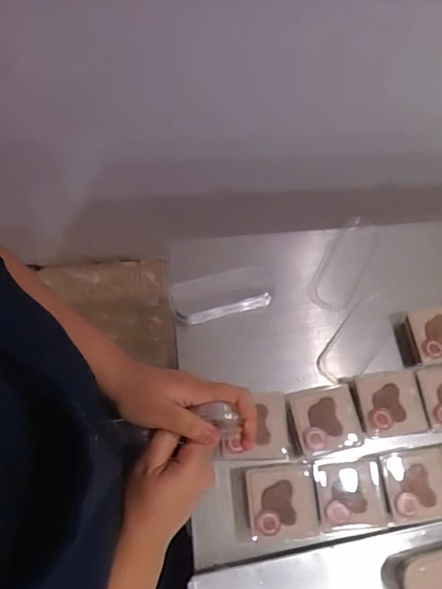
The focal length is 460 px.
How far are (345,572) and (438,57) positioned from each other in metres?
0.99

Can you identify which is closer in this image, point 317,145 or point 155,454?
point 155,454

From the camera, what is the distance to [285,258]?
27.88 inches

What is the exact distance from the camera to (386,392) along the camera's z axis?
632 mm

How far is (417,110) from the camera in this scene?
3.557 feet

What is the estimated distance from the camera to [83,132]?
3.410ft

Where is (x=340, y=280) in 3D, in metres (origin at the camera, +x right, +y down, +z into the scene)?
(0.184, -0.021, 0.714)

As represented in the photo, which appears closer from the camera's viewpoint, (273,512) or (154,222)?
(273,512)

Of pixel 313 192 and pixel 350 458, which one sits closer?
pixel 350 458

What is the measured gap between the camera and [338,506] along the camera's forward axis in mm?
574

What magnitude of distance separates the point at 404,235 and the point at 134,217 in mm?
720

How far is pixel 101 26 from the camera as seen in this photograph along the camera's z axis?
0.79 metres

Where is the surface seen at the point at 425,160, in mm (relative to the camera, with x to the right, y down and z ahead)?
(522, -343, 1182)

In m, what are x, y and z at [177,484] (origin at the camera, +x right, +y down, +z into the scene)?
(-0.035, 0.152, 0.370)

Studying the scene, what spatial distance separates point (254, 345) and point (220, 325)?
0.190 feet

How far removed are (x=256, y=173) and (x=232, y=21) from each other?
0.39 metres

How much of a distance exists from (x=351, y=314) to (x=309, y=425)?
0.19 meters

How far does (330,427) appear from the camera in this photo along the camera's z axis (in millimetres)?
609

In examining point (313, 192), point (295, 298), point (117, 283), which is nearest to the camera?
point (295, 298)

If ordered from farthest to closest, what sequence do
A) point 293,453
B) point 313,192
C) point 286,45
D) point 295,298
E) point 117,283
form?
1. point 117,283
2. point 313,192
3. point 286,45
4. point 295,298
5. point 293,453

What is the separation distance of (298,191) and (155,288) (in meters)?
0.49

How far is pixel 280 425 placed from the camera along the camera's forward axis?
24.56 inches

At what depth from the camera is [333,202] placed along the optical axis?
1.25 meters
